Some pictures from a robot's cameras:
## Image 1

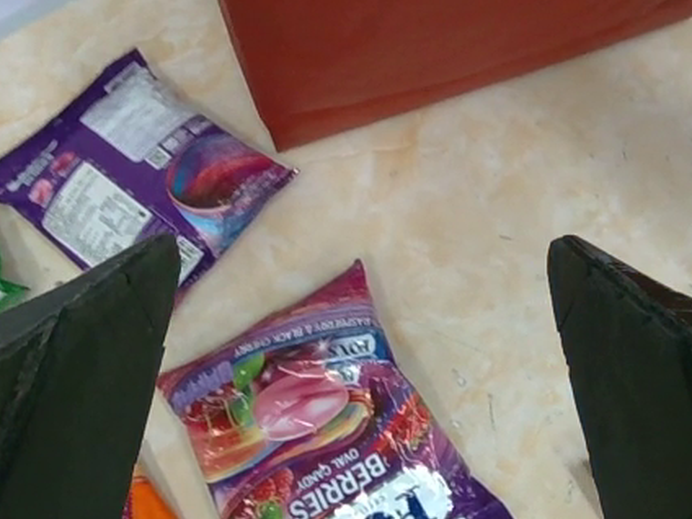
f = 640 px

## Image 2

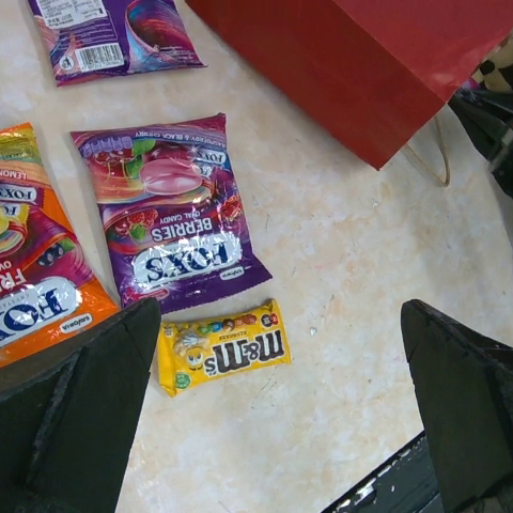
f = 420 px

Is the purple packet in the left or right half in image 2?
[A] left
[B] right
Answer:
[A]
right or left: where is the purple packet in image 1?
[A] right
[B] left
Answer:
[B]
